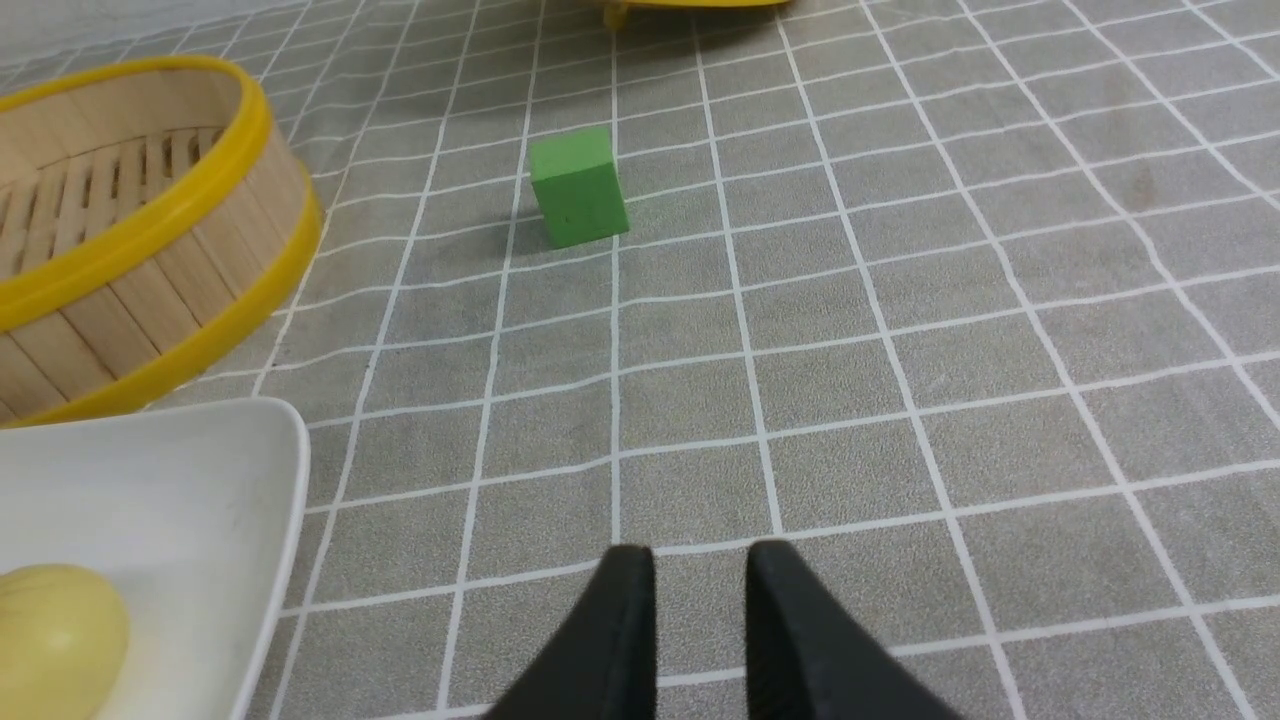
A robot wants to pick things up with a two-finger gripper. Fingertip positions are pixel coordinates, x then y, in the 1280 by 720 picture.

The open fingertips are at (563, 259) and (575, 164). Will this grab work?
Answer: Yes

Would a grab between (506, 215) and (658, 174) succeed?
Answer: Yes

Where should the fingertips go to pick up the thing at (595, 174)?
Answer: [[523, 219], [646, 191]]

